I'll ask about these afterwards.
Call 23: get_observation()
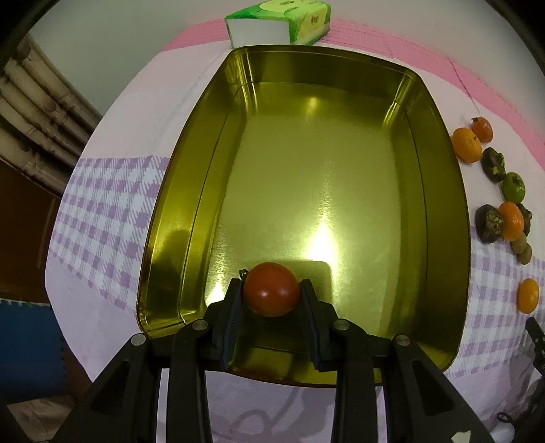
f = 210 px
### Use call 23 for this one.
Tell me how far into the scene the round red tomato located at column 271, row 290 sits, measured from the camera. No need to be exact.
10 cm

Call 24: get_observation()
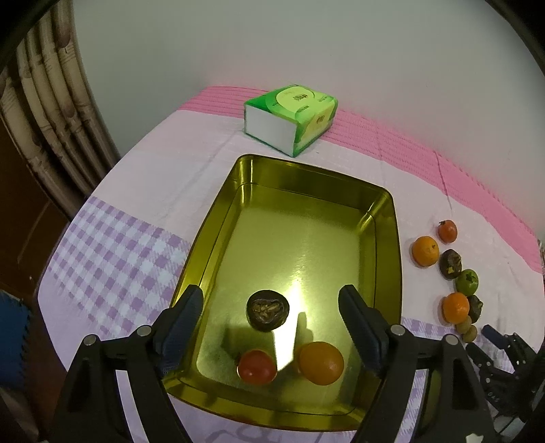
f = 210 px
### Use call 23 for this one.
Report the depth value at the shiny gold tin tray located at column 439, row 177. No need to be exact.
11 cm

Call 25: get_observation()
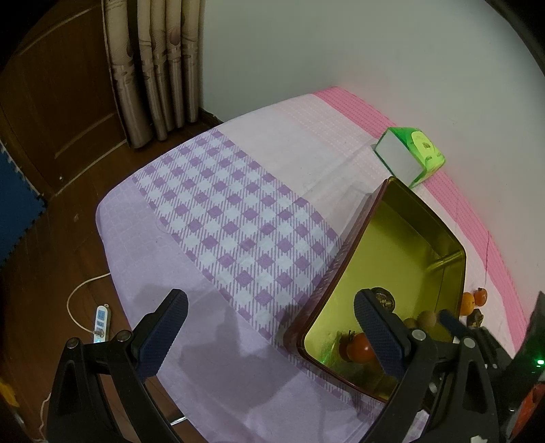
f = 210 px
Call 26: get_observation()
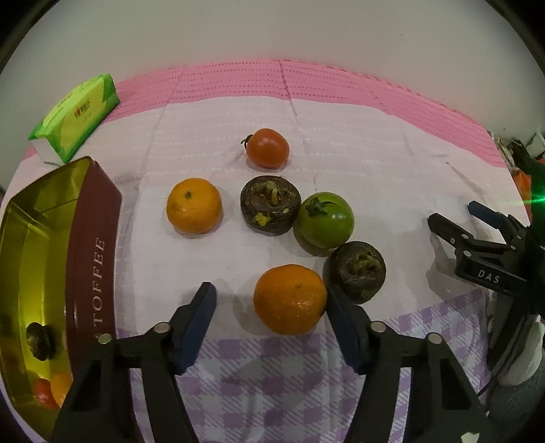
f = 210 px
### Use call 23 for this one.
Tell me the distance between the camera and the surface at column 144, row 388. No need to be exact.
4 cm

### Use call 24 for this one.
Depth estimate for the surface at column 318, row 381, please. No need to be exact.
13 cm

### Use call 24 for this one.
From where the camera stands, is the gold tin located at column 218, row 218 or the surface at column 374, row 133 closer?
the gold tin located at column 218, row 218

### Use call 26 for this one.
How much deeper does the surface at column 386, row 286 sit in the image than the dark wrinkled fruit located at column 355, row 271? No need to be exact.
2 cm

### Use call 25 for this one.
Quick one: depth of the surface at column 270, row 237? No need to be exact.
22 cm

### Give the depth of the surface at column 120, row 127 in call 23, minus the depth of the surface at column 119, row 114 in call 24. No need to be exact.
-40 cm

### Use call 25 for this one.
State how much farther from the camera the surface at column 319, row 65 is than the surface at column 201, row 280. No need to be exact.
25 cm

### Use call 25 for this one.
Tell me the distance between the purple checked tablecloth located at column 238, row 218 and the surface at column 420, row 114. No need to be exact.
49 cm

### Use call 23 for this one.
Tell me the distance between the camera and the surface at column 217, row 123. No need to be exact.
15 cm

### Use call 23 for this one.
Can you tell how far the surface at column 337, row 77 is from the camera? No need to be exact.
15 cm

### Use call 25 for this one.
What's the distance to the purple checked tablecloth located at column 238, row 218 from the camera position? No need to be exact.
22 cm

